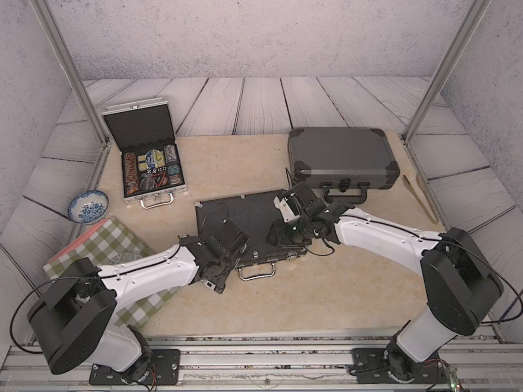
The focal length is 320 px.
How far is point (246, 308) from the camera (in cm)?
84.0
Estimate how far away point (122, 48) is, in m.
1.00
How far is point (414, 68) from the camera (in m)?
1.05
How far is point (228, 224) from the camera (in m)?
0.69
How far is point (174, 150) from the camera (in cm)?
114.9
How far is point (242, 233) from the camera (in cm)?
68.7
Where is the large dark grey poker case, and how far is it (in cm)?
(345, 162), 102.6 cm
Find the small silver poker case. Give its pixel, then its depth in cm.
(152, 174), 110.1 cm
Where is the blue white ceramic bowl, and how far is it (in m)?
(88, 206), 1.018 m
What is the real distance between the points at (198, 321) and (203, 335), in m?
0.04
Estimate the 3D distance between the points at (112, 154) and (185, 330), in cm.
67.9
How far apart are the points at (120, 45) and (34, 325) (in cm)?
79.5
